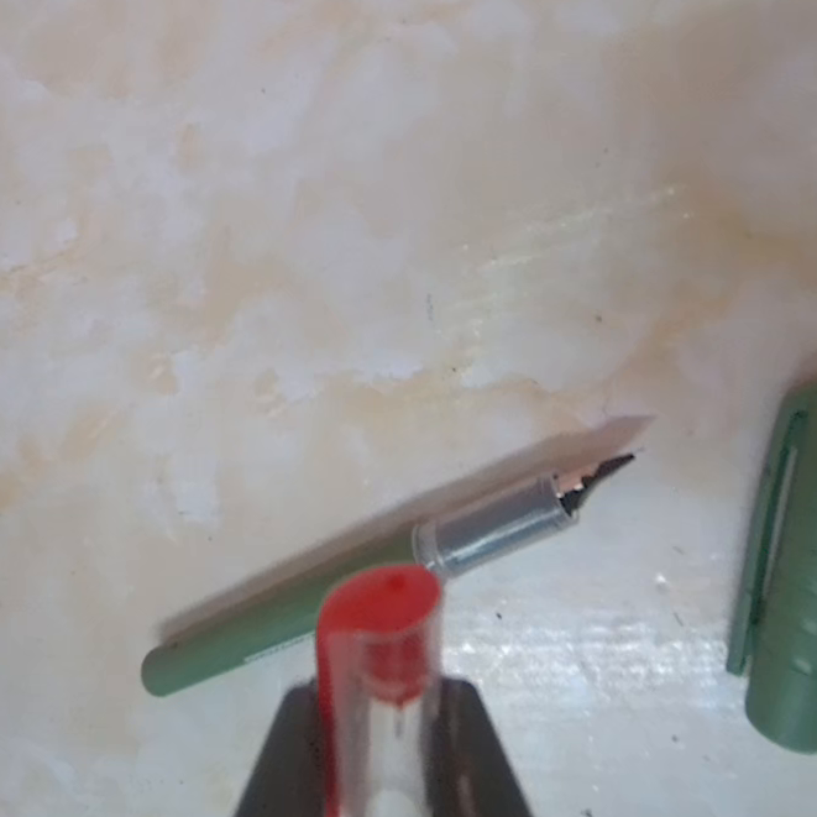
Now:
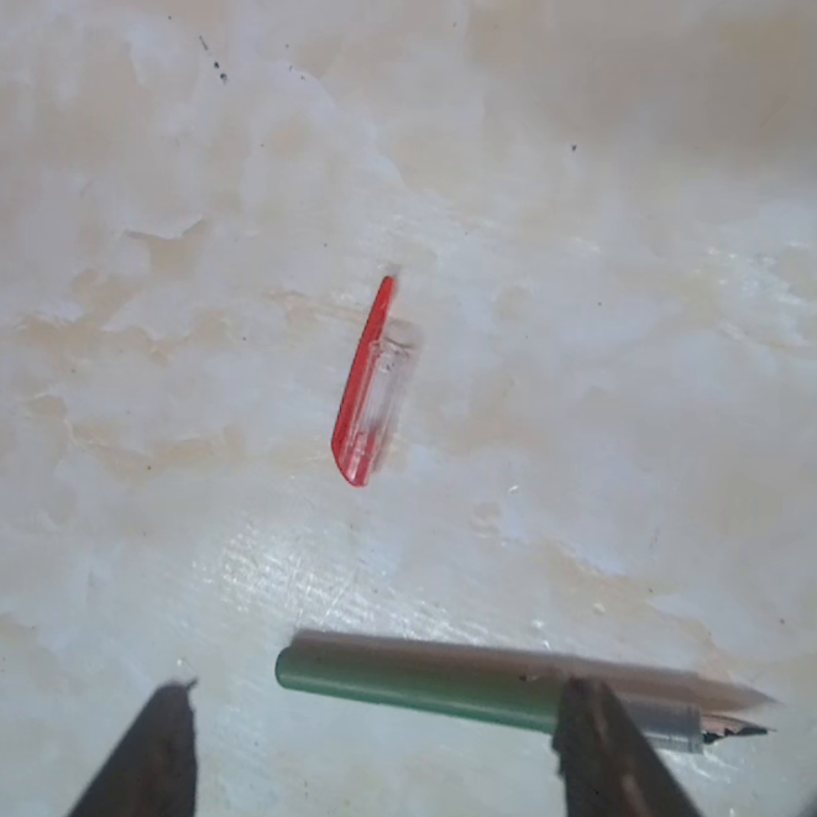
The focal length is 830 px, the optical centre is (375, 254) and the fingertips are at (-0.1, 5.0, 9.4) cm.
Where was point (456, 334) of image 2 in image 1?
[159, 212]
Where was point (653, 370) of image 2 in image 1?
[341, 124]
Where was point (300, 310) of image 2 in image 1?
[27, 283]
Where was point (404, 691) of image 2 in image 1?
[276, 626]
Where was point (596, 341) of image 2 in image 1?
[278, 131]
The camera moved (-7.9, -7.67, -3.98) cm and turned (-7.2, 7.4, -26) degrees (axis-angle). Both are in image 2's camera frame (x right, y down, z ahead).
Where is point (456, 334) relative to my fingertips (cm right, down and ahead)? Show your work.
In image 1: (159, 212)
Lens distortion: small
Corrected for the turn = (159, 212) rotated by (7.2, -7.4, 26) degrees = (105, -16)
Disparity in x = 105 - 456 = -351 px
Pixels from centre = 105 - 375 = -270 px
Depth = (focal length × move right - pixels from centre × move ahead) / disparity = (830 × (-7.9) - (-270) × (-3.98)) / (-351) = (-6557 - 1074.6) / (-351) = -7631.6 / (-351) = 21.7 cm
Right of the camera = (x - centre x) × depth / focal length = (456 - 375) × 21.7 / 830 = 2.1 cm
Down from the camera = (y - centre y) × depth / focal length = (334 - 254) × 21.7 / 830 = 2.1 cm
Offset = (right, down, depth) - fingertips = (2.1, 2.1, 21.7) - (-0.1, 5.0, 9.4) = (2.2, -2.9, 12.3) cm
Is that point where the fingertips would close? no
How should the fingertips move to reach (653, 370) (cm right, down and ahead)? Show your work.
In image 1: (341, 124)
Lens distortion: small
Corrected for the turn = (341, 124) rotated by (7.2, -7.4, 26) degrees = (321, -10)
Disparity in y = -10 - 370 = -380 px
Pixels from centre = -10 - 254 = -264 px
Depth = (focal length × move down - pixels from centre × move ahead) / disparity = (830 × (-7.67) - (-264) × (-3.98)) / (-380) = (-6366.1 - 1050.72) / (-380) = -7416.82 / (-380) = 19.5 cm
Right of the camera = (x - centre x) × depth / focal length = (653 - 375) × 19.5 / 830 = 6.5 cm
Down from the camera = (y - centre y) × depth / focal length = (370 - 254) × 19.5 / 830 = 2.7 cm
Offset = (right, down, depth) - fingertips = (6.5, 2.7, 19.5) - (-0.1, 5.0, 9.4) = (6.6, -2.3, 10.1) cm
Is that point where the fingertips would close? no
